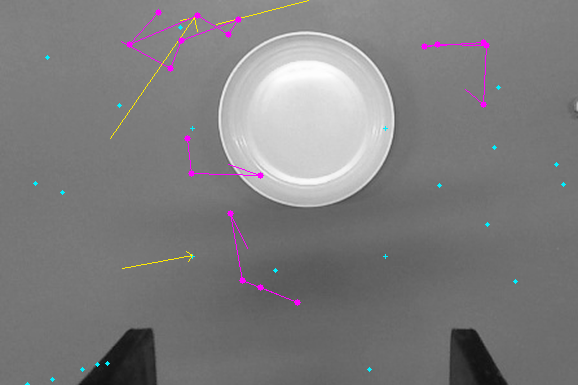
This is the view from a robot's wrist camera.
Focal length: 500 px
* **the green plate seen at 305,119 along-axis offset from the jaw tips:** 42 centimeters
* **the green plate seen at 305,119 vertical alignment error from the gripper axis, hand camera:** 6 centimeters up
